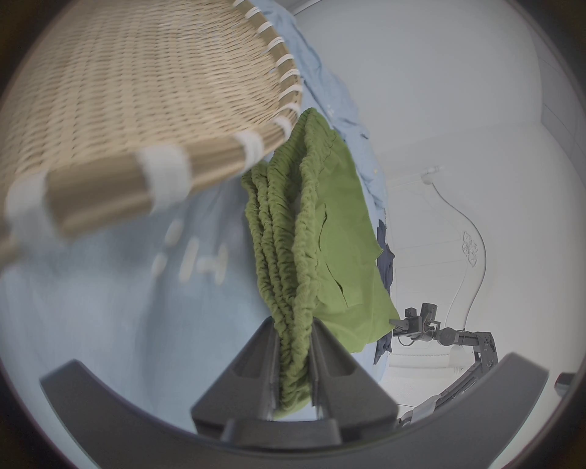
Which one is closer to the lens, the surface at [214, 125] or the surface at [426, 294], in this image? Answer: The surface at [214, 125].
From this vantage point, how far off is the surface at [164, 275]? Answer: 2.9 inches.
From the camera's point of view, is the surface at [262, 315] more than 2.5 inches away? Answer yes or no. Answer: Yes.
